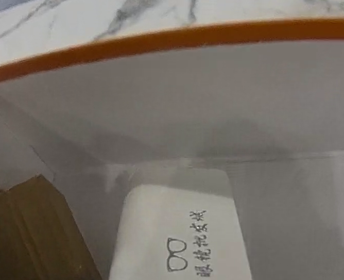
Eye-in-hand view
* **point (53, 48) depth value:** 40.6 cm
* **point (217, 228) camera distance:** 14.3 cm
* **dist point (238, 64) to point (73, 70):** 8.7 cm
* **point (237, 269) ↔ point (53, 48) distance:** 35.0 cm
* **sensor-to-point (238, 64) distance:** 19.3 cm
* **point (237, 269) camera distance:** 12.8 cm
